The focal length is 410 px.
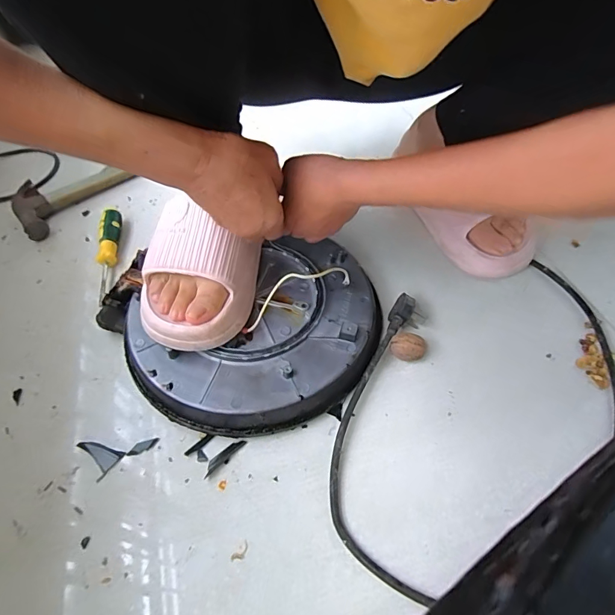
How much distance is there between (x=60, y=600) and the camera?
0.318m

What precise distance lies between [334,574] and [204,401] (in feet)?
0.579

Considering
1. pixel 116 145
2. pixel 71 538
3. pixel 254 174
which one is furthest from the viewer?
pixel 71 538

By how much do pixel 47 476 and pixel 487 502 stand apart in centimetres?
39.4

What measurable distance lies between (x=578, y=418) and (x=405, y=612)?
23.4 cm

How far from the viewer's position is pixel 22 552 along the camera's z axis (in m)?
0.345

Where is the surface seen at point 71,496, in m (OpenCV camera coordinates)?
(-0.213, 0.170, 0.366)

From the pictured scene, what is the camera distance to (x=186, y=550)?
1.094 ft

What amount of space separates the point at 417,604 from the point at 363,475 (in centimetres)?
9.8

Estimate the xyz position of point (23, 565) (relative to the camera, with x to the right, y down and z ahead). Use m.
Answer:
(-0.238, 0.216, 0.339)

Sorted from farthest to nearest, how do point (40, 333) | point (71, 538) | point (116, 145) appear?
point (40, 333) > point (71, 538) > point (116, 145)

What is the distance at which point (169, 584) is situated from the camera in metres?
0.319

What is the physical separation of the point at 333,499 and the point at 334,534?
2.6 cm

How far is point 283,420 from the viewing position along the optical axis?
376mm

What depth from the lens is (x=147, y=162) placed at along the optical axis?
263 millimetres

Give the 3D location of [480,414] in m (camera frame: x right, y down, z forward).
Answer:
(0.166, 0.103, 0.390)

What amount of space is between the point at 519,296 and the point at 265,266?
0.986 ft

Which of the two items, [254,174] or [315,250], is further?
[315,250]

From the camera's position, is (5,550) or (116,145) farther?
(5,550)

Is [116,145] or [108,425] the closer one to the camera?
[116,145]

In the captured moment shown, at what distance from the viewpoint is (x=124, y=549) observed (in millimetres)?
336

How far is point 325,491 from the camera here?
0.355 metres

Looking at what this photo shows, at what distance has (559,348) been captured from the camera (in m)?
0.430
